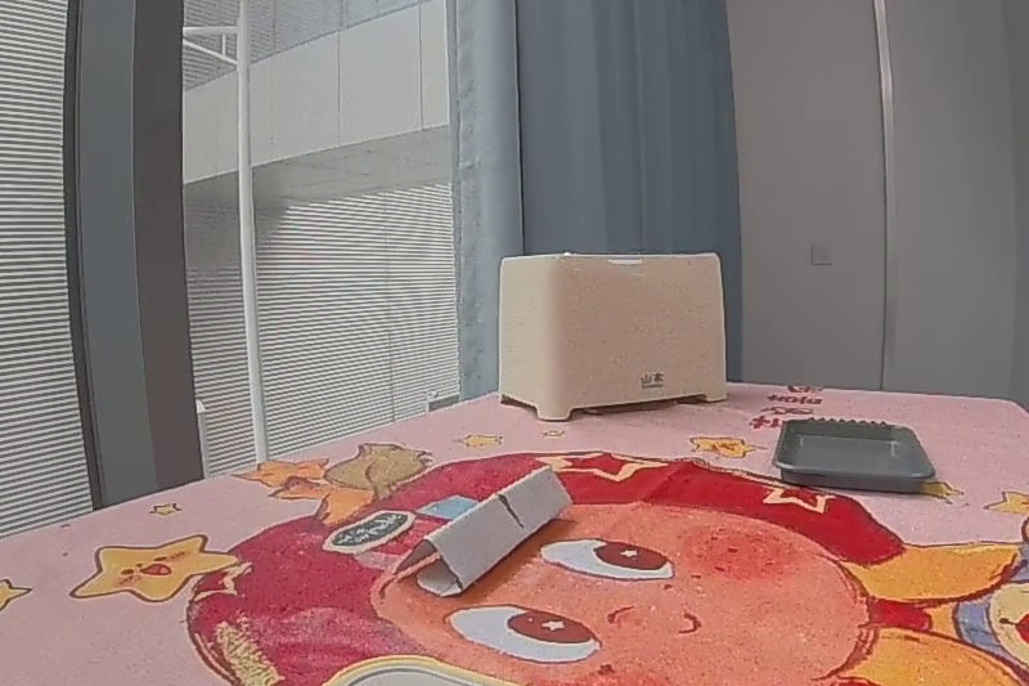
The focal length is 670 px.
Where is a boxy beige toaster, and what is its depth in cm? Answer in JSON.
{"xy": [592, 328], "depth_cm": 64.7}
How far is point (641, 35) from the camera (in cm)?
166.3
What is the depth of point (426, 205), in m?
1.33
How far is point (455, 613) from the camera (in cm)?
26.8
